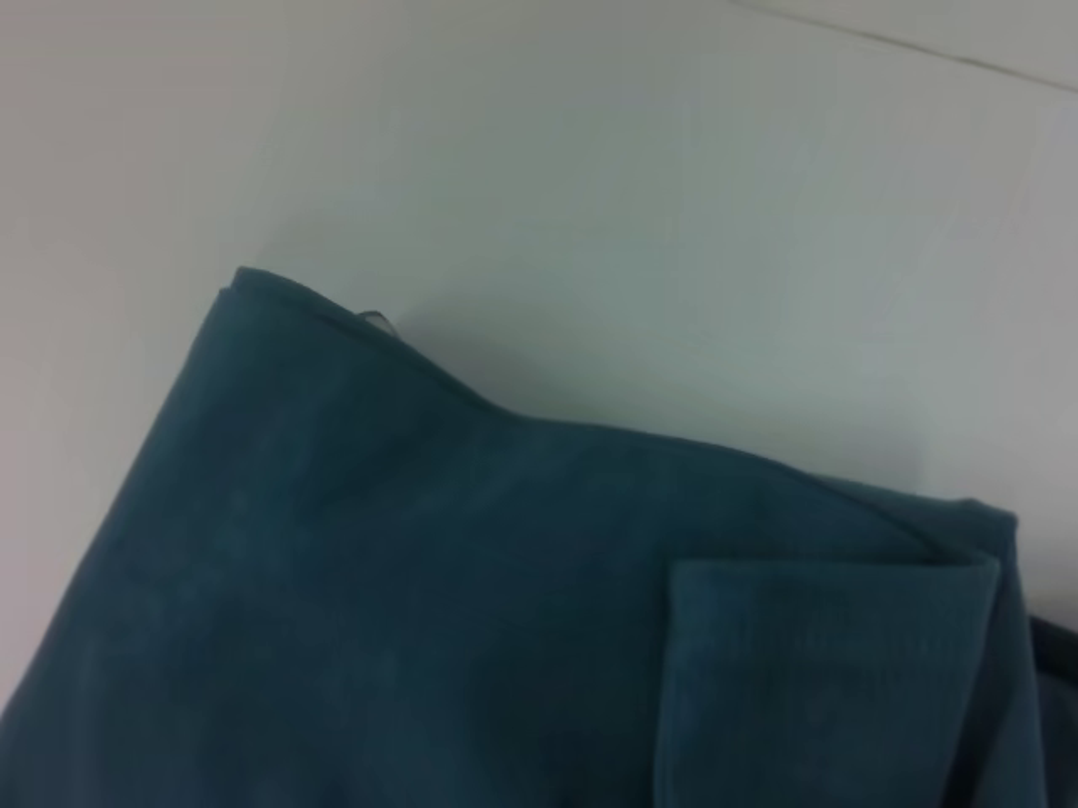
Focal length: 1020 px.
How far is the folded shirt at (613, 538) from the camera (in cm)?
22.2
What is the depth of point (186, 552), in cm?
22.5
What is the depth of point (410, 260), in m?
0.328
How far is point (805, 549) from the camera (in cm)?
20.1
